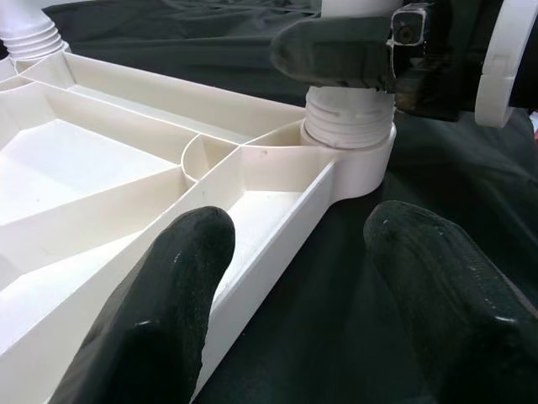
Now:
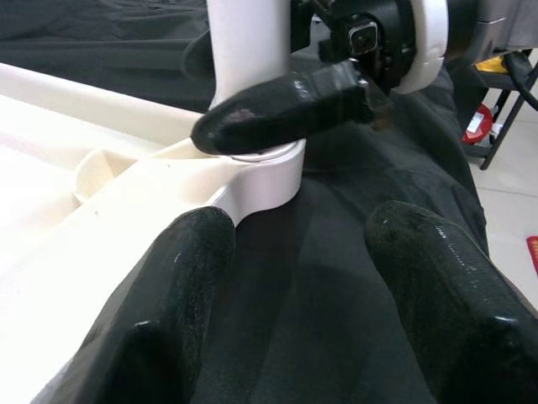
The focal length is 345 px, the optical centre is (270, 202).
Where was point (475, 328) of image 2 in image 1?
on the gripper
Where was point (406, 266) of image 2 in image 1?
on the gripper
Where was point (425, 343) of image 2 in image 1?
on the gripper
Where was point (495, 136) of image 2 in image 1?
out of view
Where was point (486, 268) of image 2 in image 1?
on the gripper
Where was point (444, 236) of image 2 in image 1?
on the gripper
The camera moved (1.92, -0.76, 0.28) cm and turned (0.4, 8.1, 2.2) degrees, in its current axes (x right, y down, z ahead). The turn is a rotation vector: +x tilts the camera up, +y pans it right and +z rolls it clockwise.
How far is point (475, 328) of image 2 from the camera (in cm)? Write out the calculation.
In image 1: it moves with the camera, so can't triangulate
Depth by eye ≈ 5.6 cm
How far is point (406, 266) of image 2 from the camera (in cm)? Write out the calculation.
In image 1: it moves with the camera, so can't triangulate
Depth by eye ≈ 7.7 cm
